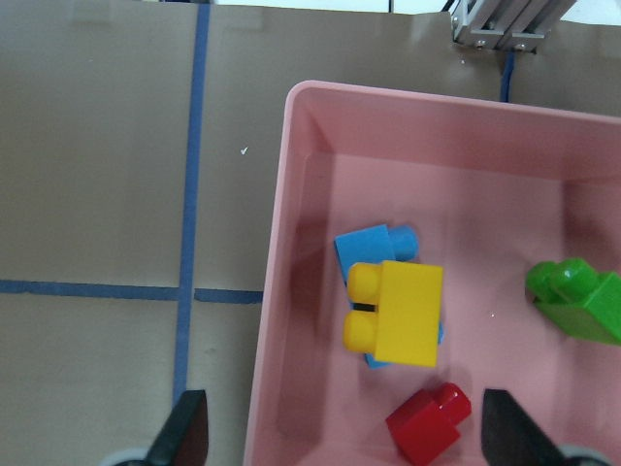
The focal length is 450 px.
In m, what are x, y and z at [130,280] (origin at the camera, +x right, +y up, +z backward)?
(-0.140, -0.035, -0.346)

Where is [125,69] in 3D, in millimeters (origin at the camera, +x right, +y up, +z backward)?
(-152, 134, -364)

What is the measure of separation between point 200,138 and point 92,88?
97 mm

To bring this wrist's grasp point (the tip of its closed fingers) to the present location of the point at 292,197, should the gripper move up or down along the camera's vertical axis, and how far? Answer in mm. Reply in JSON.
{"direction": "up", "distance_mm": 83}

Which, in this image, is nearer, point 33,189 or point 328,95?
point 328,95

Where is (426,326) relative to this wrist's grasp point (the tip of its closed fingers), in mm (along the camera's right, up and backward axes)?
(55, 3, -109)

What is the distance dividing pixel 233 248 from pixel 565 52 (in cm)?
31.4

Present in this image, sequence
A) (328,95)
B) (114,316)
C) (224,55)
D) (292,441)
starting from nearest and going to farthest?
(328,95) → (292,441) → (114,316) → (224,55)

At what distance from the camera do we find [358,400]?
338mm

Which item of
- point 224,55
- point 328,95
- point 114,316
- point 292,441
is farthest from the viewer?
point 224,55

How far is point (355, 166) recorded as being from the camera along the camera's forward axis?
1.161 ft

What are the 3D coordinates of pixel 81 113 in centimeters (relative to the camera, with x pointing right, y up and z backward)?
(-18.6, 9.7, -36.0)

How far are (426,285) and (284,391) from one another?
14.0 cm

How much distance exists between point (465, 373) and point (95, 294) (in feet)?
0.945

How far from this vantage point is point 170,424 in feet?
0.399

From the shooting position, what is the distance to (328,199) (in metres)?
0.351

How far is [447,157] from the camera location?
1.109ft

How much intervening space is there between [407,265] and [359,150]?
0.110 m

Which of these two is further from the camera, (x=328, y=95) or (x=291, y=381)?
(x=291, y=381)

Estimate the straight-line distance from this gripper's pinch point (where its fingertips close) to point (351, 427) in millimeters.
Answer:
196

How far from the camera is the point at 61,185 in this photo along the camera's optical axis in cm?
35.3

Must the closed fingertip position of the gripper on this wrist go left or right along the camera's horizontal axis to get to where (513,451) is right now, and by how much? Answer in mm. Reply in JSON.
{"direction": "right", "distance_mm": 42}

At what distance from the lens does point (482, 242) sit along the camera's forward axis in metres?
0.349

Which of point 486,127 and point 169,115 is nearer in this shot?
point 486,127

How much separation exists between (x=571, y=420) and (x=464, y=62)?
291mm

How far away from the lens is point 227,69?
0.365 m

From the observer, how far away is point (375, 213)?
35.1 cm
